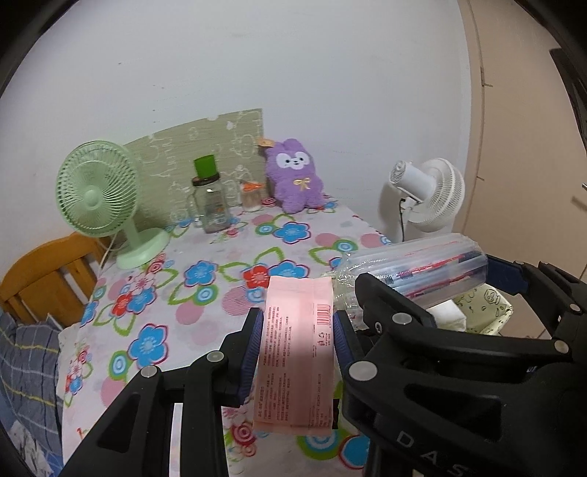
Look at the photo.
Width across the plush @ (290, 168), please. In mm, please. Just the number.
Answer: 122
For my depth test, please say which of the plush @ (290, 168) and the pink packet @ (294, 388) is the farther object.
Answer: plush
